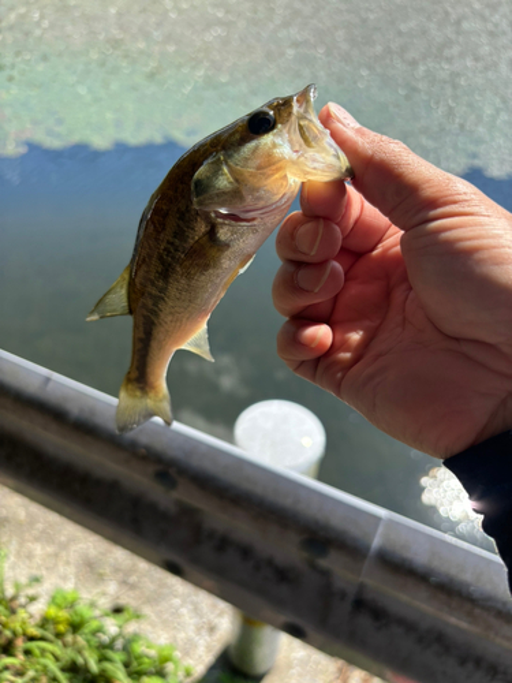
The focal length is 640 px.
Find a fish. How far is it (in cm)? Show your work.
Position in the image: (209, 238)
Opposite edges: (116, 426), (310, 85)
Span in the image = √((310 - 116)² + (426 - 85)²) = 392 px
Real span ≈ 13.0 cm
Distance from the camera = focal length × real span / span in the image = 640 × 13.0 / 392 = 21.2 cm
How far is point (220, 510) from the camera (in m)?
0.233
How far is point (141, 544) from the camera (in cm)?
24.1
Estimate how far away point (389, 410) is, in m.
0.264
